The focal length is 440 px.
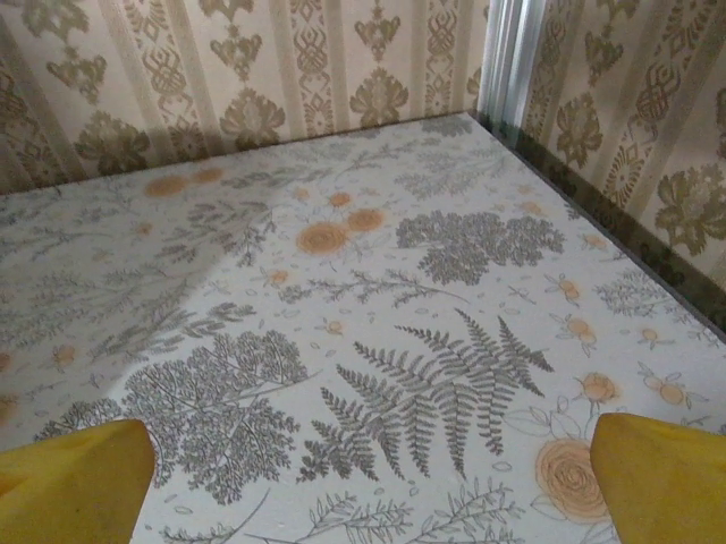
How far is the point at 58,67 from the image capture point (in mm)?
391

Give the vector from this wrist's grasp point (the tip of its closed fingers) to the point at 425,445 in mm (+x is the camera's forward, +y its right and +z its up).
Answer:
(139, 30, -56)

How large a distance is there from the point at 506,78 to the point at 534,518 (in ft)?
1.49

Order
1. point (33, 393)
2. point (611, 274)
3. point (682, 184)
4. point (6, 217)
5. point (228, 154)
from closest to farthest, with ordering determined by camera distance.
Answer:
point (33, 393) < point (611, 274) < point (682, 184) < point (6, 217) < point (228, 154)

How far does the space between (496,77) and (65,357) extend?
0.49 meters

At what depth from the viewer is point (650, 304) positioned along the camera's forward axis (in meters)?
0.30

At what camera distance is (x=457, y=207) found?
386mm

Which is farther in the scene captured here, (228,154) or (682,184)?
(228,154)

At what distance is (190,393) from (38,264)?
199mm

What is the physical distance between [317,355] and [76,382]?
5.83 inches

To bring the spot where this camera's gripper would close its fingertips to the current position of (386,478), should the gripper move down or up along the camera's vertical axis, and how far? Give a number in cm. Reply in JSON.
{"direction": "down", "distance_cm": 6.8}

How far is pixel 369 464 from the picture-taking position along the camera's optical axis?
0.742ft

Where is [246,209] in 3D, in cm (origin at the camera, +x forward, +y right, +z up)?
(39.6, -10.7, 5.6)

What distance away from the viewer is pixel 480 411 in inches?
9.64

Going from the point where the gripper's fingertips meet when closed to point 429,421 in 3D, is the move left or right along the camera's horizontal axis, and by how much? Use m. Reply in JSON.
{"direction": "right", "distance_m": 0.033}

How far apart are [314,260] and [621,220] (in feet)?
0.94

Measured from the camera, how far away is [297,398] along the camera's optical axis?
0.840 feet

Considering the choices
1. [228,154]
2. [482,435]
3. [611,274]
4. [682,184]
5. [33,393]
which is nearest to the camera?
[482,435]

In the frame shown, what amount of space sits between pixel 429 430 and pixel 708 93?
0.984 ft

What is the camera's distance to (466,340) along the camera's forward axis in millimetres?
281

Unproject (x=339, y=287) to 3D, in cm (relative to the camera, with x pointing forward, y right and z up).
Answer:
(32.0, -1.9, -1.1)

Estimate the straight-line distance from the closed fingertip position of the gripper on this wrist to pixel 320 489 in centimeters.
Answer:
14.6

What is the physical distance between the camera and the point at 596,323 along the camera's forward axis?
0.941 ft

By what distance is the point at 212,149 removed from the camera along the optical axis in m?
0.48

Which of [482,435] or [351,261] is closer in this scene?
[482,435]

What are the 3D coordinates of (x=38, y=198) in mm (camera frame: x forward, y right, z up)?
(421, -316, 70)

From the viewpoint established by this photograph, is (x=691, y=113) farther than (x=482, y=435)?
Yes
